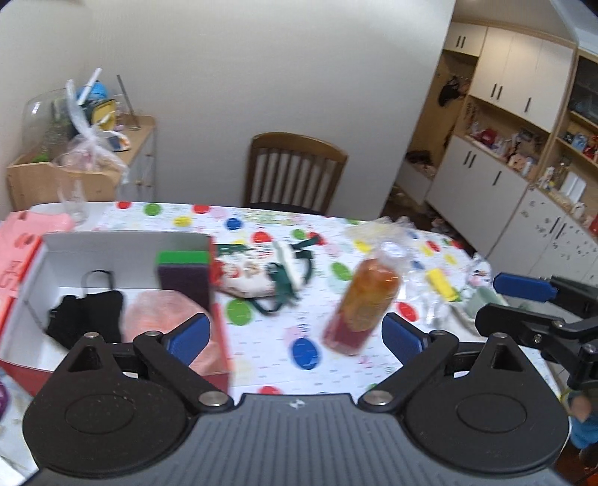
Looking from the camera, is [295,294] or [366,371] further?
[295,294]

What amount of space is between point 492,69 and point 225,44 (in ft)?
7.593

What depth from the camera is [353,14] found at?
33.67 inches

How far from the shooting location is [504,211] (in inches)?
69.97

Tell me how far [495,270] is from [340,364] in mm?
2179

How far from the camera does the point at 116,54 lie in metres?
0.712

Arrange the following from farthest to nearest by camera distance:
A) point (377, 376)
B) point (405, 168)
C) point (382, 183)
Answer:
1. point (405, 168)
2. point (382, 183)
3. point (377, 376)

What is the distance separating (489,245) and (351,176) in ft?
4.847

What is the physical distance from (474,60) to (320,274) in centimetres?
290.8

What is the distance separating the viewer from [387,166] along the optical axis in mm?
1405

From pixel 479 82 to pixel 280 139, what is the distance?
7.046 feet

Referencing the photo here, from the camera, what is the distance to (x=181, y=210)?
1.882ft

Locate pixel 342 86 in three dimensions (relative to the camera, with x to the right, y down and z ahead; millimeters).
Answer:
(205, -715, 1073)

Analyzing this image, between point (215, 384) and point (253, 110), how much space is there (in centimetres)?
108.7

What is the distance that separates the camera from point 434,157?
2848mm

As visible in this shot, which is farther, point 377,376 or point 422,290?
point 422,290

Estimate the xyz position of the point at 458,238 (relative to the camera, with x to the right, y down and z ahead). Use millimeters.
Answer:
(1533, -91, 2333)

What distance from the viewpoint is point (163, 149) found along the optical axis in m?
1.046

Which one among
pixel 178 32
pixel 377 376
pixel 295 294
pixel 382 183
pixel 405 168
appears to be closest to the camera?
pixel 377 376

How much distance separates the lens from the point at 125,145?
69.5 centimetres

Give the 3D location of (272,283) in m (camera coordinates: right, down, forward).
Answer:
(-0.037, 0.054, 0.427)

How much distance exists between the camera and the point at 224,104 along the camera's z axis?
1.006m

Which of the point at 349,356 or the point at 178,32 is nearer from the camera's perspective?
the point at 349,356
